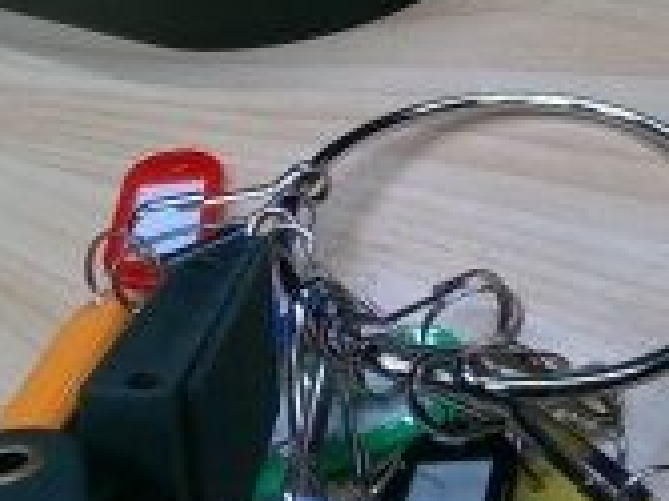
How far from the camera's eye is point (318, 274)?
0.141 m

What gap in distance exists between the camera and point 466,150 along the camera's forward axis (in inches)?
7.23

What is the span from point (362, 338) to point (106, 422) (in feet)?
0.206

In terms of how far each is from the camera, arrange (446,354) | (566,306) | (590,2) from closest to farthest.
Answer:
(446,354) → (566,306) → (590,2)

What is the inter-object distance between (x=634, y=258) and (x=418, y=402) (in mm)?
59

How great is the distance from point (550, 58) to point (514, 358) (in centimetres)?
9.3

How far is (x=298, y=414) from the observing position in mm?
136

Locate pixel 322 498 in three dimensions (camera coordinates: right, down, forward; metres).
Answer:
(-0.002, 0.037, 0.131)

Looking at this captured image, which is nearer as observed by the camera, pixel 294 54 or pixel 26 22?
pixel 294 54

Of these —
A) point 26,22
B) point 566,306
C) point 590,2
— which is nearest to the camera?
point 566,306

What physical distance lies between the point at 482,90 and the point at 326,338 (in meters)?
0.087

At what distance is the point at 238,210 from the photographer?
0.614 feet

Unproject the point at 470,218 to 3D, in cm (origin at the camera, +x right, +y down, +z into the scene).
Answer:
(2.7, -0.6, 17.1)

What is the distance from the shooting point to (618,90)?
0.604 feet

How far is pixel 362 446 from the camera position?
0.441 feet

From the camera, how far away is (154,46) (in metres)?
0.241

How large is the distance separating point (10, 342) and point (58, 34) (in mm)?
112

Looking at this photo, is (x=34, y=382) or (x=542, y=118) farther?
(x=542, y=118)

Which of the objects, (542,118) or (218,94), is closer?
(542,118)

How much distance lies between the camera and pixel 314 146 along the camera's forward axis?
19.7 centimetres

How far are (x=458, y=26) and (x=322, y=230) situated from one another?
0.070 metres

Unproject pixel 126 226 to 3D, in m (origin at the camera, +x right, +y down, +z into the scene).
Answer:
(-0.038, -0.004, 0.168)

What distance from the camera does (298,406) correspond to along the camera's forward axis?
13.6 cm
